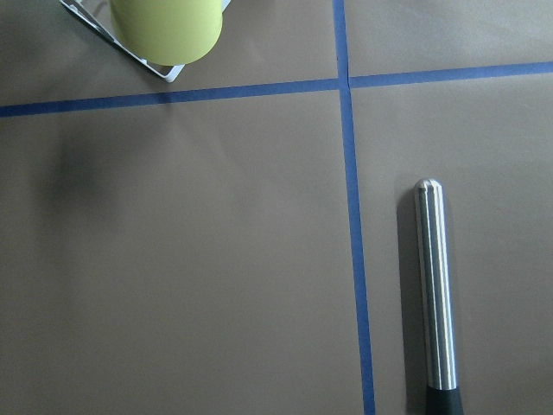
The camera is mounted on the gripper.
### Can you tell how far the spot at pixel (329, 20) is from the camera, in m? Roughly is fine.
approximately 0.35 m

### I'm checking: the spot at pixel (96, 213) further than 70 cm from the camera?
no

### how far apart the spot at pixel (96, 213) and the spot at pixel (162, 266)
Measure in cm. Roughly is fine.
approximately 7 cm

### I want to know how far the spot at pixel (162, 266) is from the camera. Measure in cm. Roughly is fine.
approximately 35 cm

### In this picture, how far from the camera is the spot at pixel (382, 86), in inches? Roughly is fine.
approximately 14 in

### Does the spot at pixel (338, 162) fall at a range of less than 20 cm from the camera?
no

